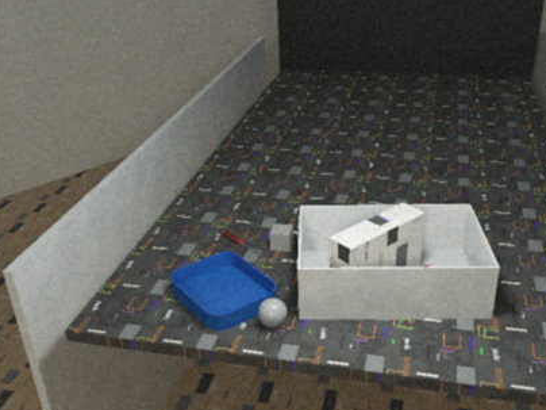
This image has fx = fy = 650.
Report the depth value at the cube at (281, 237). Report lengths in centimeters. Round it. Don't use digits.

One hundred fifty-one centimetres.

Report the depth value at the box at (380, 241). Report lengths in centimeters. Round it. Don't use digits.

One hundred thirty centimetres.

Report the depth value at the tray at (222, 290). Report lengths in centimeters. Round it. Don't use digits.

One hundred thirty-nine centimetres.

Report the depth value at the surface at (316, 315). Report lengths in centimeters. Round it. Don't use digits.

One hundred twenty-nine centimetres.

